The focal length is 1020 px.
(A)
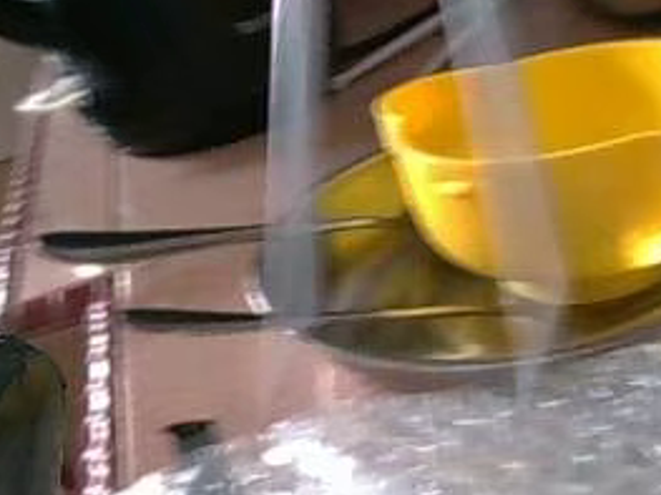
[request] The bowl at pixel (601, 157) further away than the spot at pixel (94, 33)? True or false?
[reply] False
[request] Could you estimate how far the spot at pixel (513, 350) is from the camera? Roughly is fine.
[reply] 10 in
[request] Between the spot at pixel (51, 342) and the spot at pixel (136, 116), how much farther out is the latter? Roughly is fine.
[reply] 4 in
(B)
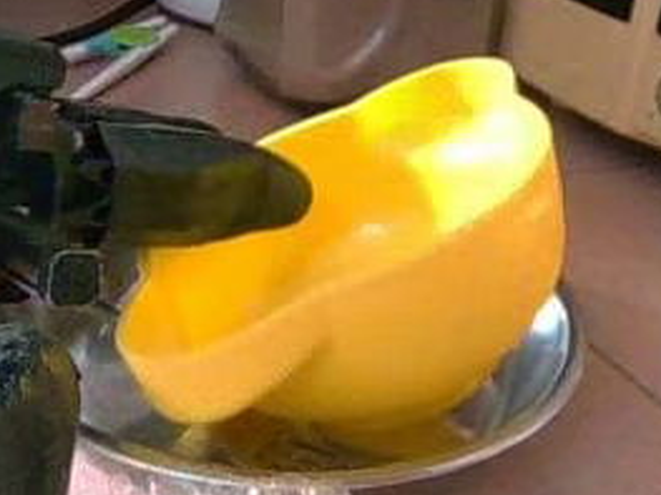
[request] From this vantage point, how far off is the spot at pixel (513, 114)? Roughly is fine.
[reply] 10 in
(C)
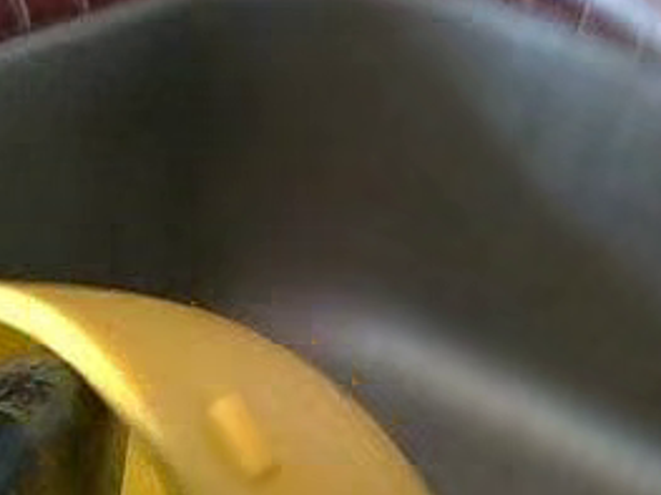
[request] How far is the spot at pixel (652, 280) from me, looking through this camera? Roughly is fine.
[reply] 13 in
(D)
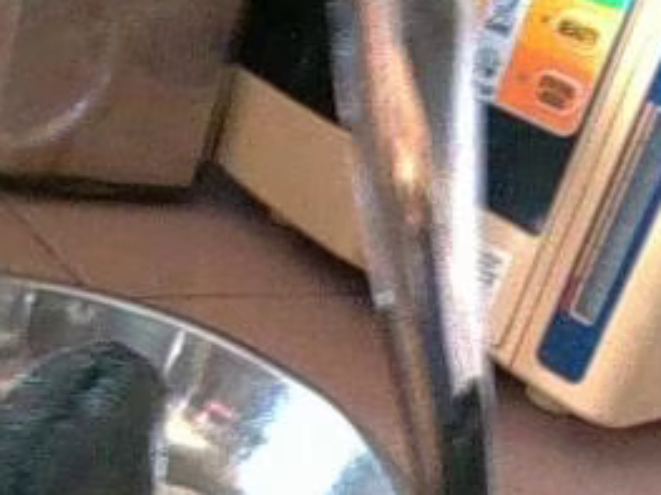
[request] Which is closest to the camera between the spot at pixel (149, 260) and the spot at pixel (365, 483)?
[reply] The spot at pixel (365, 483)
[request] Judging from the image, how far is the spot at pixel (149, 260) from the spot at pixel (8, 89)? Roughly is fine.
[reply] 3 in
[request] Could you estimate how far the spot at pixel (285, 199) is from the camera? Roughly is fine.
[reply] 16 in
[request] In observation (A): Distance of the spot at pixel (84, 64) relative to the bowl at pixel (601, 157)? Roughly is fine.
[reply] 13 in
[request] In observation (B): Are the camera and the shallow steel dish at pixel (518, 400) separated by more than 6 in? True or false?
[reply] True
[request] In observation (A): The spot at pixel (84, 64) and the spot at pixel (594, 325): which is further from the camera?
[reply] The spot at pixel (84, 64)
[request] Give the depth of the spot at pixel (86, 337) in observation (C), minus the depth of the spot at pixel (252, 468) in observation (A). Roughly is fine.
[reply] -6 in
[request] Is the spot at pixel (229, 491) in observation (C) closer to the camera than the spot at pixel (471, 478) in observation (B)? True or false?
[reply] True
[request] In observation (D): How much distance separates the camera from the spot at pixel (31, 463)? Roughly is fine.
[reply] 3 in
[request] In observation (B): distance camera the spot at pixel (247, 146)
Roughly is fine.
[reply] 10 in
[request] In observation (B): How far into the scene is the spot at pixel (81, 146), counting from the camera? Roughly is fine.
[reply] 8 in
